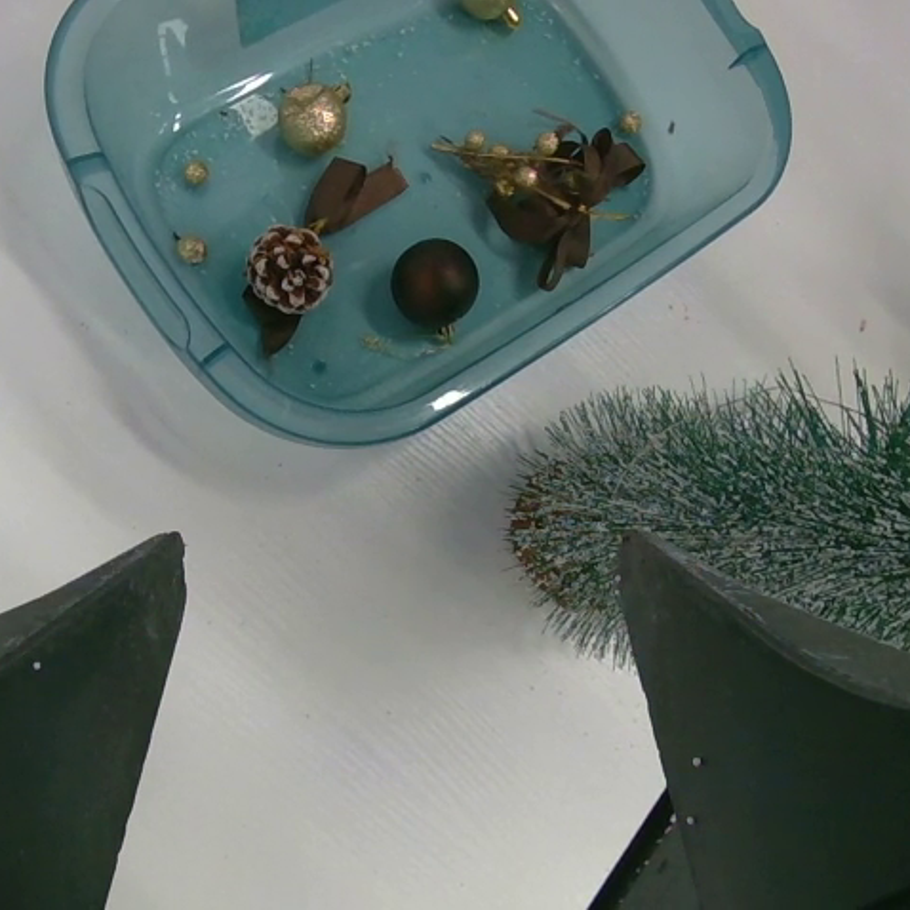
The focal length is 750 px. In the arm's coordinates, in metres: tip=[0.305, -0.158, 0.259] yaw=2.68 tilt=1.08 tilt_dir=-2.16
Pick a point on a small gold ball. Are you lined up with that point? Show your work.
Small gold ball: at (193, 248)
Spot straight below the gripper: (293, 581)
Gap right in the picture ≈ -0.058 m
Gap up in the picture ≈ 0.173 m
Picture right, in the arm's axes = (cos(yaw), sin(yaw)) = (cos(2.68), sin(2.68)) = (-0.895, 0.445)
Picture up, in the arm's axes = (-sin(yaw), cos(yaw)) = (-0.445, -0.895)
Move = gap right × picture right + gap up × picture up = -0.058 × (-0.895, 0.445) + 0.173 × (-0.445, -0.895) = (-0.025, -0.181) m
Goal = tip + move = (0.305, -0.158) + (-0.025, -0.181) = (0.280, -0.339) m
Length of the move = √((-0.025)² + (-0.181)²) = 0.183 m
Lined up (within 0.02 m)? 0.183 ≥ 0.02, so no
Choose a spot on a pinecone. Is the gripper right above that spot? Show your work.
Pinecone: at (290, 267)
Spot straight below the gripper: (293, 581)
Gap right in the picture ≈ -0.009 m
Gap up in the picture ≈ 0.157 m
Picture right, in the arm's axes = (cos(yaw), sin(yaw)) = (cos(2.68), sin(2.68)) = (-0.895, 0.445)
Picture up, in the arm's axes = (-sin(yaw), cos(yaw)) = (-0.445, -0.895)
Move = gap right × picture right + gap up × picture up = -0.009 × (-0.895, 0.445) + 0.157 × (-0.445, -0.895) = (-0.062, -0.145) m
Goal = tip + move = (0.305, -0.158) + (-0.062, -0.145) = (0.243, -0.303) m
Length of the move = √((-0.062)² + (-0.145)²) = 0.158 m
Lined up (within 0.02 m)? 0.158 ≥ 0.02, so no
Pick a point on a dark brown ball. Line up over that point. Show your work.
Dark brown ball: at (433, 282)
Spot straight below the gripper: (293, 581)
Gap right in the picture ≈ 0.065 m
Gap up in the picture ≈ 0.153 m
Picture right, in the arm's axes = (cos(yaw), sin(yaw)) = (cos(2.68), sin(2.68)) = (-0.895, 0.445)
Picture up, in the arm's axes = (-sin(yaw), cos(yaw)) = (-0.445, -0.895)
Move = gap right × picture right + gap up × picture up = 0.065 × (-0.895, 0.445) + 0.153 × (-0.445, -0.895) = (-0.126, -0.108) m
Goal = tip + move = (0.305, -0.158) + (-0.126, -0.108) = (0.179, -0.266) m
Length of the move = √((-0.126)² + (-0.108)²) = 0.166 m
Lined up before moving (within 0.02 m)? 0.166 ≥ 0.02, so no
